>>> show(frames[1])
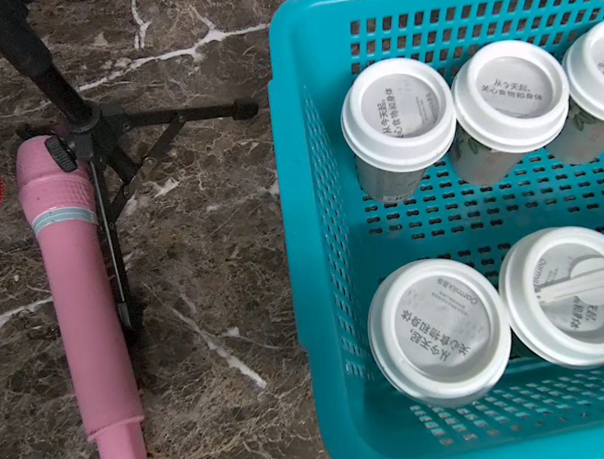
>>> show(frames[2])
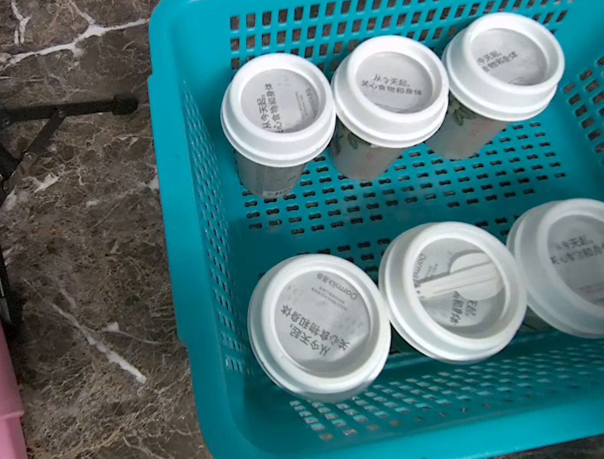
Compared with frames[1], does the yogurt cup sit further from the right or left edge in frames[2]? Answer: right
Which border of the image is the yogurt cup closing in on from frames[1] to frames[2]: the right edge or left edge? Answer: left edge
